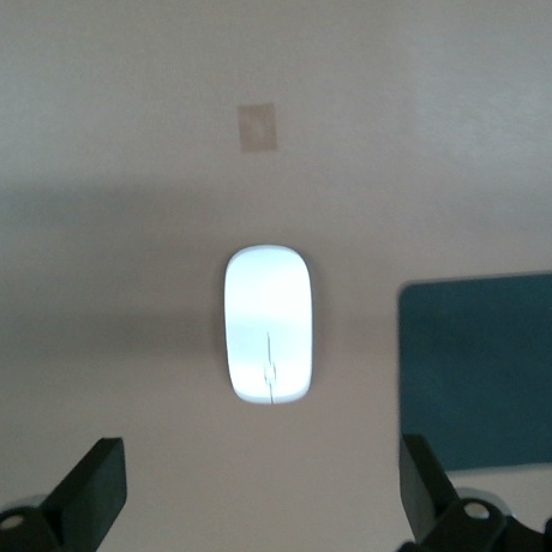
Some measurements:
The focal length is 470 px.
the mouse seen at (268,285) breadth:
6 cm
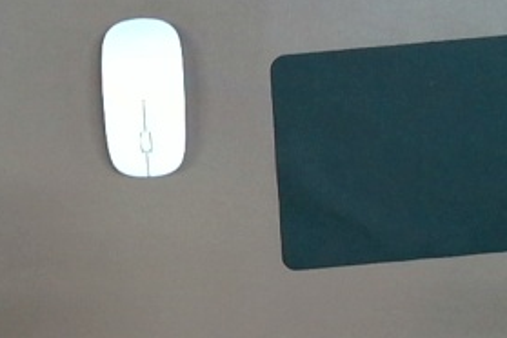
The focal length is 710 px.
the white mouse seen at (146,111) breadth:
6 cm
